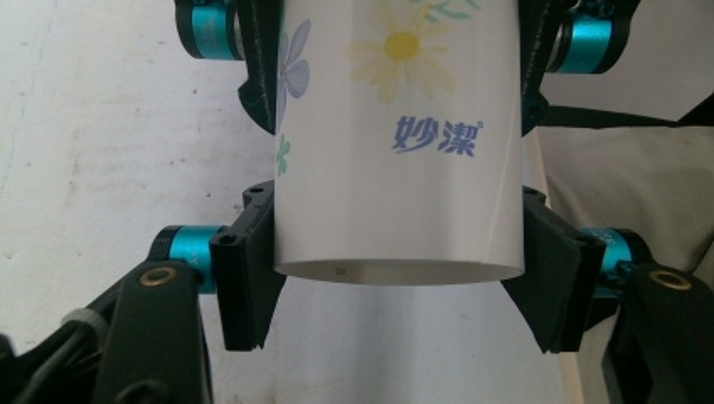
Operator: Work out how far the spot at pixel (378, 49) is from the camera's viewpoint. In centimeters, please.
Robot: 6.2 cm.
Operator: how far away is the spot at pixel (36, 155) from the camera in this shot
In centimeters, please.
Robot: 20.8 cm.
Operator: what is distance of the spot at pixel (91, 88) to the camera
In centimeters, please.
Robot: 22.3 cm.
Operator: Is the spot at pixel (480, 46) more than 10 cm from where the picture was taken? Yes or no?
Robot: No.
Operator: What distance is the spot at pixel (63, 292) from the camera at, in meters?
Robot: 0.185 m.
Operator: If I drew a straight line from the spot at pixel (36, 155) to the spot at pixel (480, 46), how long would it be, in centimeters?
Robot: 25.2 cm.
